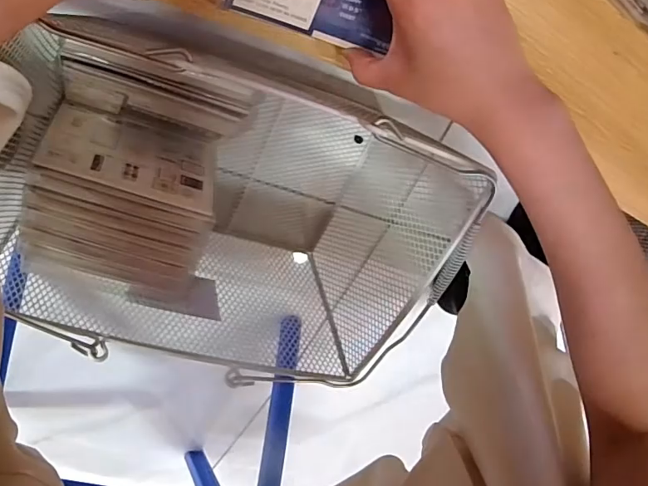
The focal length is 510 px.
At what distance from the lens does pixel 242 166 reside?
48.3 centimetres

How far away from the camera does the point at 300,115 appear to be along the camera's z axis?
46.3cm

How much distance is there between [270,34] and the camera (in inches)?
11.97

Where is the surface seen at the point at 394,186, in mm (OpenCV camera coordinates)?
(75, -58, 530)

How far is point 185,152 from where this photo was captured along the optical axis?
418 millimetres

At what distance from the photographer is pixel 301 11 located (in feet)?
0.923

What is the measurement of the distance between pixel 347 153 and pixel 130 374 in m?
0.403

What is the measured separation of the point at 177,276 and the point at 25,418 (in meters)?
0.472

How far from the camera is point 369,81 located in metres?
0.286

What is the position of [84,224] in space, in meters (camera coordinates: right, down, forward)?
(-0.185, -0.013, 0.367)

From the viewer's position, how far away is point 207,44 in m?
0.389

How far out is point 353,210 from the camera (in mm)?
535

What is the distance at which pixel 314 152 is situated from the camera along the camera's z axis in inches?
19.34

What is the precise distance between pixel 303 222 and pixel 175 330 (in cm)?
20.7

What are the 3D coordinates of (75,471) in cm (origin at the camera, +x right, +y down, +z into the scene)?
(-41.8, 41.6, 76.4)
